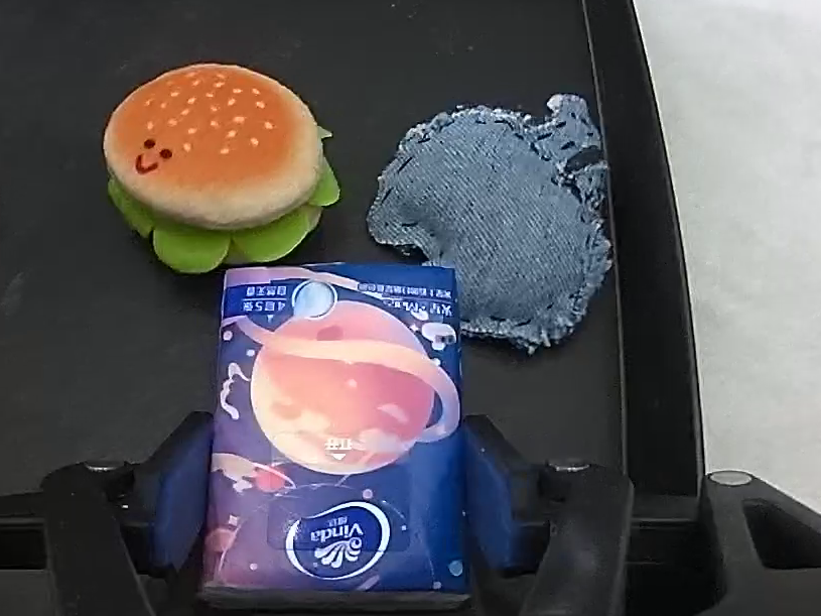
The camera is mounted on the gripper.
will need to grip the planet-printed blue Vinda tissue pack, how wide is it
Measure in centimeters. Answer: 4.0 centimetres
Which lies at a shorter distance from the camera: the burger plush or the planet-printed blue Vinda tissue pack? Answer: The planet-printed blue Vinda tissue pack
